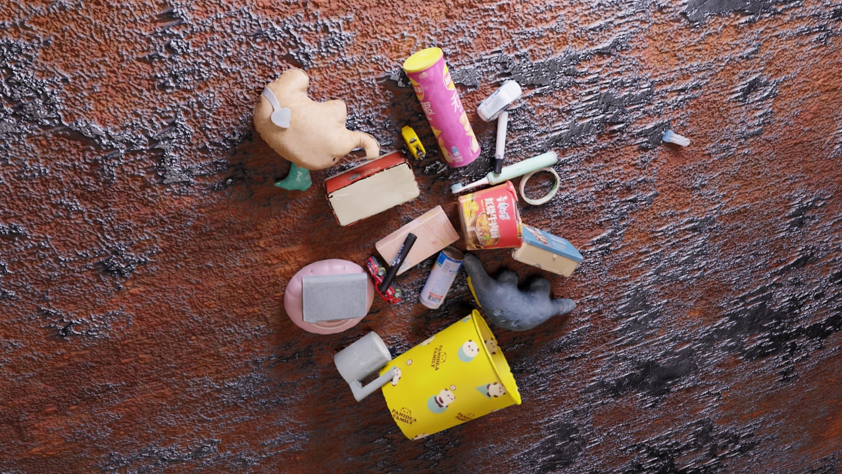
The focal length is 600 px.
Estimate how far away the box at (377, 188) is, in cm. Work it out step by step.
Edge pixels: (330, 204), (412, 171)
Physical size ≈ 16.7 cm
Apparent size = √((412 − 330)² + (204 − 171)²) = 88 px
Distance from the camera = focal length × physical size ÷ apparent size = 600 × 16.7 ÷ 88 = 113.9 cm
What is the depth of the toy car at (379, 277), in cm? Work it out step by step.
Edge pixels: (367, 258), (400, 302)
Physical size ≈ 11.5 cm
Apparent size = √((400 − 367)² + (302 − 258)²) = 55 px
Distance from the camera = focal length × physical size ÷ apparent size = 600 × 11.5 ÷ 55 = 125.5 cm
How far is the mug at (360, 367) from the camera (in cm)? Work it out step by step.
Edge pixels: (343, 378), (388, 350)
Physical size ≈ 11.9 cm
Apparent size = √((388 − 343)² + (378 − 350)²) = 53 px
Distance from the camera = focal length × physical size ÷ apparent size = 600 × 11.9 ÷ 53 = 134.7 cm
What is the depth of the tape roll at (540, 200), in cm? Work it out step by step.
Edge pixels: (519, 185), (559, 185)
Physical size ≈ 8.4 cm
Apparent size = 559 − 519 = 40 px
Distance from the camera = focal length × physical size ÷ apparent size = 600 × 8.4 ÷ 40 = 126.0 cm
